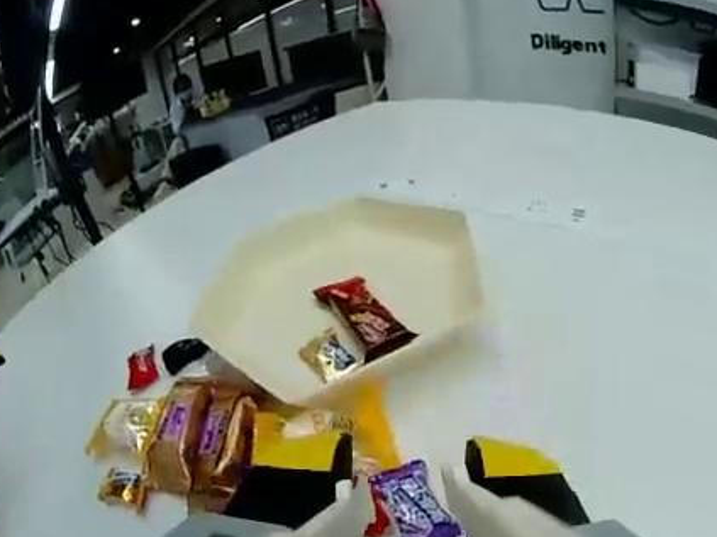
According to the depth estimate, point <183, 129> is 2.53m from the camera.
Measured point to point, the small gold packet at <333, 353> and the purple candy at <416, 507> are 0.11m apart.
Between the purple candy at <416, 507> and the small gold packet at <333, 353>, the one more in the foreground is the purple candy.
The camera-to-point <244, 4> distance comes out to 3.39m.
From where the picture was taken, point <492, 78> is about 2.15m away.
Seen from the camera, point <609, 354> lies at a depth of 0.17m.
